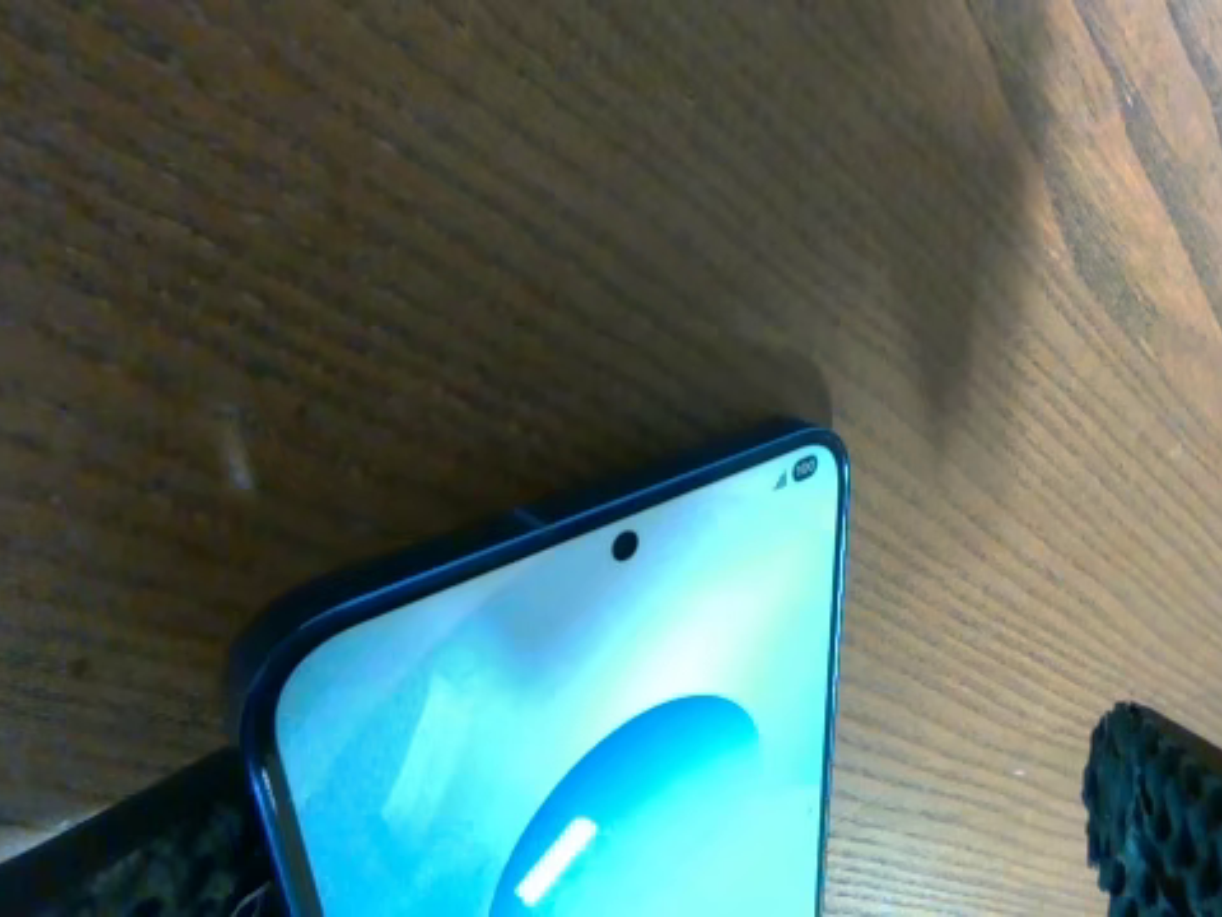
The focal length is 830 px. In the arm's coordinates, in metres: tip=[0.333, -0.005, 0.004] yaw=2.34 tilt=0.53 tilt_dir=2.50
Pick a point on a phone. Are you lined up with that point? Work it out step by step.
Phone: at (533, 699)
Where the gripper would land: (671, 698)
Offset right in the image ≈ -0.018 m
Offset up in the image ≈ 0.007 m
Image right, in the arm's axes = (cos(yaw), sin(yaw)) = (cos(2.34), sin(2.34)) = (-0.696, 0.718)
Image up, in the arm's axes = (-sin(yaw), cos(yaw)) = (-0.718, -0.696)
Move = offset right × image right + offset up × image up = -0.018 × (-0.696, 0.718) + 0.007 × (-0.718, -0.696) = (0.008, -0.018) m
New position = tip + move = (0.333, -0.005) + (0.008, -0.018) = (0.341, -0.023) m
Distance to move = √(0.008² + (-0.018)²) = 0.01970 m
Lined up (within 0.02 m)? 0.01970 < 0.02, so yes
